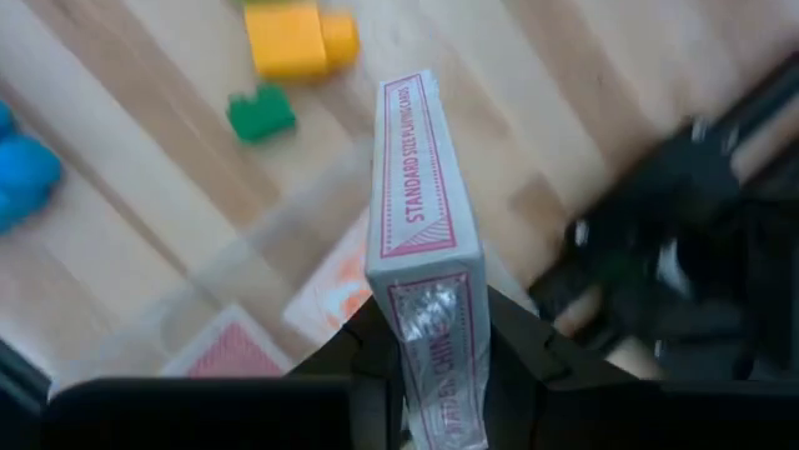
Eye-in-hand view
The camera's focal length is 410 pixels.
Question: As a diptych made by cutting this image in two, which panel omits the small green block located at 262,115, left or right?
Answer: right

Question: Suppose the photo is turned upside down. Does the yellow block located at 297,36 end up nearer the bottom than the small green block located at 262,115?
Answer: yes

